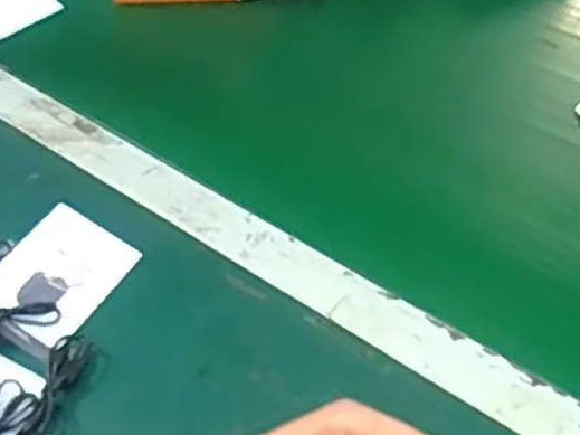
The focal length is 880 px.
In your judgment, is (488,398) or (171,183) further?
(171,183)

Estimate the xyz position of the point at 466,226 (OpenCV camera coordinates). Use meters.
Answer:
(0.169, 0.009, 0.846)

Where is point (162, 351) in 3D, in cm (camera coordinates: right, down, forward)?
(-7.9, 8.3, 54.1)

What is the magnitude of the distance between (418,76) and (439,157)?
0.258 feet

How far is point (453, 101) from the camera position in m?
0.82

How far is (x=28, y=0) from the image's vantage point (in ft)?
2.68

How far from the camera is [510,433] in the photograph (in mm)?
501

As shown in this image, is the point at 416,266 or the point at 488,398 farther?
the point at 416,266

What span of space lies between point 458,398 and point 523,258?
0.36 meters

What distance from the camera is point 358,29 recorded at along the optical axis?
79.9 centimetres

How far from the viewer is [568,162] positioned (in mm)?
818

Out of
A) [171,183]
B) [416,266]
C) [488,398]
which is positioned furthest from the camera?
[416,266]

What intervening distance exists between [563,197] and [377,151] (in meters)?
0.18

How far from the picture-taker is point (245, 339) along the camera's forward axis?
21.46 inches

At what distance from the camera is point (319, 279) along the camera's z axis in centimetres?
57.6

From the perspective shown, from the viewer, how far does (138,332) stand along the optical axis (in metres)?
0.55

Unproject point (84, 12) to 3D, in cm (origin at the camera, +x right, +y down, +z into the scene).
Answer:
(-17.5, -17.3, 75.2)

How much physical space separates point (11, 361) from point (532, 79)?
0.52 meters

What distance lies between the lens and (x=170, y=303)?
56.3 centimetres

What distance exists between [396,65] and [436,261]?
0.19 meters

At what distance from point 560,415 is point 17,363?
32.4 cm

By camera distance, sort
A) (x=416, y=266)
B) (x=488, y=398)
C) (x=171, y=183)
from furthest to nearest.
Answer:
(x=416, y=266), (x=171, y=183), (x=488, y=398)
